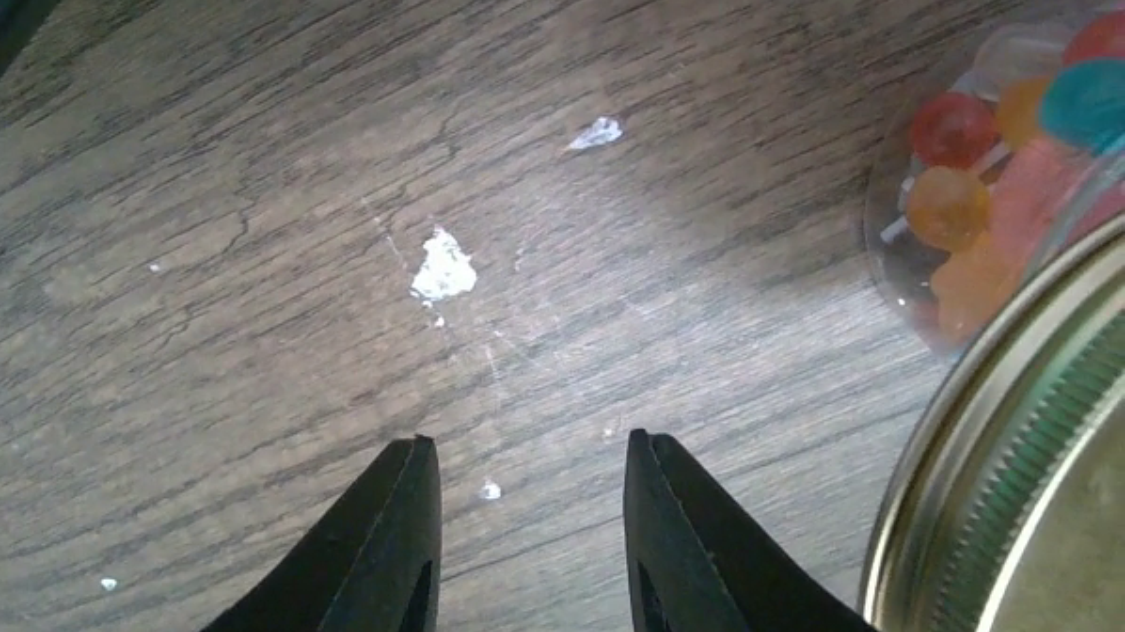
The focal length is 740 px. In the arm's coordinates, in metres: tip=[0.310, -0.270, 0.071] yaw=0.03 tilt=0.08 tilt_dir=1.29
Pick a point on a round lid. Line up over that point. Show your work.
Round lid: pixel (998, 546)
Going straight down, the gripper lands at: (526, 270)
Error right in the picture ≈ 0.044 m
Error up in the picture ≈ 0.011 m (measured parallel to the ground, though from here the point appears below the landing spot)
Picture right, in the arm's axes = (cos(yaw), sin(yaw)) = (cos(0.03), sin(0.03)) = (1.000, 0.030)
Picture up, in the arm's axes = (-sin(yaw), cos(yaw)) = (-0.030, 1.000)
Move = error right * picture right + error up * picture up = 0.044 * (1.000, 0.030) + 0.011 * (-0.030, 1.000) = (0.044, 0.012) m
Goal = tip + move = (0.310, -0.270) + (0.044, 0.012) = (0.354, -0.258) m
Distance to move = sqrt(0.044^2 + 0.012^2) = 0.046 m
Already lined up (within 0.02 m)? 0.046 >= 0.02, so no
